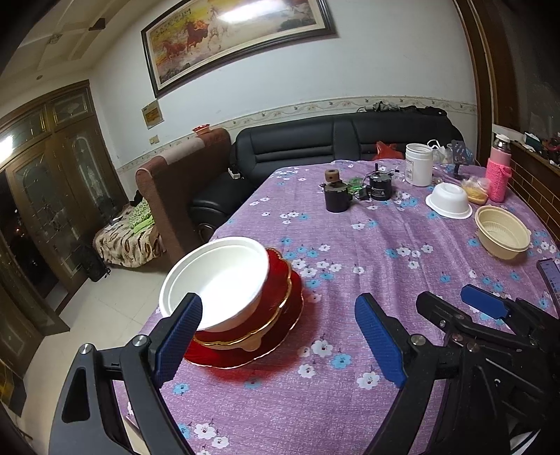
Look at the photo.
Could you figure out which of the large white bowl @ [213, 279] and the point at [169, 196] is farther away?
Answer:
point at [169, 196]
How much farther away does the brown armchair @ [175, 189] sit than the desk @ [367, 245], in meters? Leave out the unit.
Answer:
0.90
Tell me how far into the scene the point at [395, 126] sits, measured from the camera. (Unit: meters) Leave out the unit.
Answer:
1.21
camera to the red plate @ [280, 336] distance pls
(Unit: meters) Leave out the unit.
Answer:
0.21
